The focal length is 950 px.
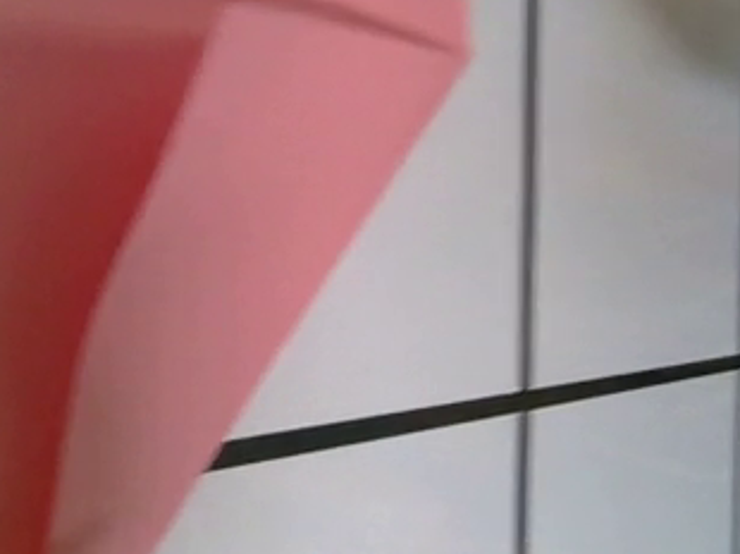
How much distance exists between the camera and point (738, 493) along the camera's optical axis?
26.3cm

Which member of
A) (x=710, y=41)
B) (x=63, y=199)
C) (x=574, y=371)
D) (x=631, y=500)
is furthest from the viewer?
(x=710, y=41)

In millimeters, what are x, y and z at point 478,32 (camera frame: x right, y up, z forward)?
(19, 44, 173)

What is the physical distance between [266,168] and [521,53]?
0.225 feet

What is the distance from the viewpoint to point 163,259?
12.3 centimetres

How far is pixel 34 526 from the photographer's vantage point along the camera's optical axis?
4.33 inches

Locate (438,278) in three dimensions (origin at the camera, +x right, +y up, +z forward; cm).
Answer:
(1.1, 0.0, 16.7)

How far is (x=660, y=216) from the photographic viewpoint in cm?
22.5

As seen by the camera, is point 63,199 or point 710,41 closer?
point 63,199

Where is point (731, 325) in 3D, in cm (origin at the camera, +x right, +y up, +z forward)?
(9.0, -1.2, 25.6)

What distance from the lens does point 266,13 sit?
135 mm

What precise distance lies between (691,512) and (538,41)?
0.125 metres

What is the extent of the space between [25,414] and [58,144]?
33mm

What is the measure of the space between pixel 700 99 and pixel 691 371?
0.065 meters

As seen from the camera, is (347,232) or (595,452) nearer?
(347,232)

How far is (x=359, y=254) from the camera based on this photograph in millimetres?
152

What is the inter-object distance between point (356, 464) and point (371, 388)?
12 mm

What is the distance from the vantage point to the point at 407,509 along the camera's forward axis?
0.535ft

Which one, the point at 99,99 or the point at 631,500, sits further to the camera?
the point at 631,500

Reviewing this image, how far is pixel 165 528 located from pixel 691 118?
16.5cm

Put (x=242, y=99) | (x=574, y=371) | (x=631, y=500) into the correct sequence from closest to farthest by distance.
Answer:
1. (x=242, y=99)
2. (x=574, y=371)
3. (x=631, y=500)

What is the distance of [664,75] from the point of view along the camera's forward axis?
22.5cm

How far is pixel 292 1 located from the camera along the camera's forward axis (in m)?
0.139
